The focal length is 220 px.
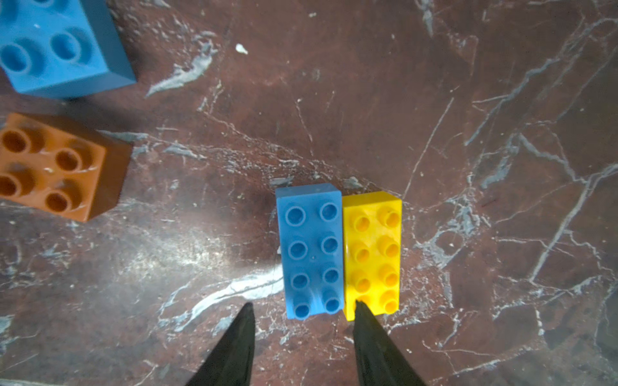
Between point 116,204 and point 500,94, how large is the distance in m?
0.22

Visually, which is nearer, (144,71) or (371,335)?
(371,335)

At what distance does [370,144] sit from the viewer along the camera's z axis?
0.12 m

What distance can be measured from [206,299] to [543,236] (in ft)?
0.79

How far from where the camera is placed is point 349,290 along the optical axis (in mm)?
120

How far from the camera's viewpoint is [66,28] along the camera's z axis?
0.261 feet

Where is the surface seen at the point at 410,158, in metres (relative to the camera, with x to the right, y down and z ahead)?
(0.064, -0.018, 0.130)

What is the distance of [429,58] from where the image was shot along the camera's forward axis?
119 mm

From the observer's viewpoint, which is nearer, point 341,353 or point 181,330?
point 181,330

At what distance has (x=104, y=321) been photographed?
12.0 cm

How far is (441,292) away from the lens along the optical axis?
156mm

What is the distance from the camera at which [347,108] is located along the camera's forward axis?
117mm

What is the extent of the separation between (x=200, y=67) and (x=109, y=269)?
0.11 m

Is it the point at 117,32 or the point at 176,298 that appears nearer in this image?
the point at 117,32

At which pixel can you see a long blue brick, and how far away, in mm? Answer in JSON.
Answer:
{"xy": [313, 250], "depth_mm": 111}

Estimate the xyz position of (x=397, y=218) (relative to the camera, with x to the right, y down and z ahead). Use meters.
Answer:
(0.049, 0.014, 0.112)

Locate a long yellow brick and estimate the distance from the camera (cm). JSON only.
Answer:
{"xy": [372, 254], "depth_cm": 11.6}

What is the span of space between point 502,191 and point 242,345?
178mm

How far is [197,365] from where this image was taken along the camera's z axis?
0.14 meters
